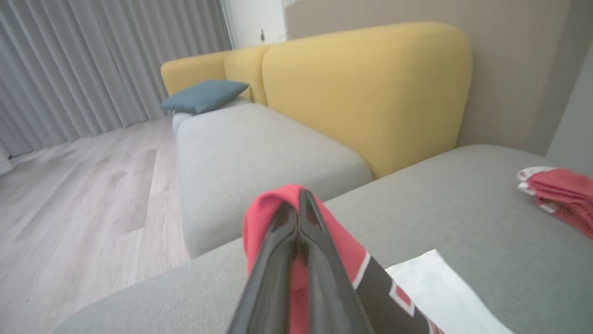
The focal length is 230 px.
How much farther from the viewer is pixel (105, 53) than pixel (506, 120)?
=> approximately 1967 millimeters
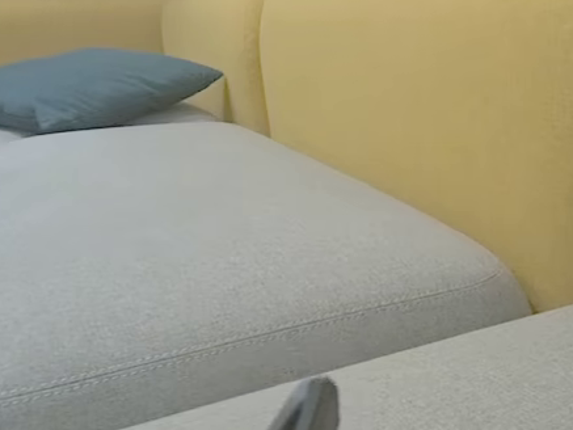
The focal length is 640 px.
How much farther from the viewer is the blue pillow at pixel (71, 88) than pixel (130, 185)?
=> approximately 658 millimeters
